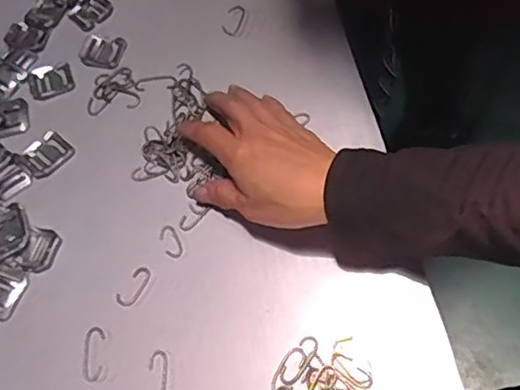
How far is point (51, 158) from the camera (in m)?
0.464
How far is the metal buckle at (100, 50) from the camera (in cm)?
51.7
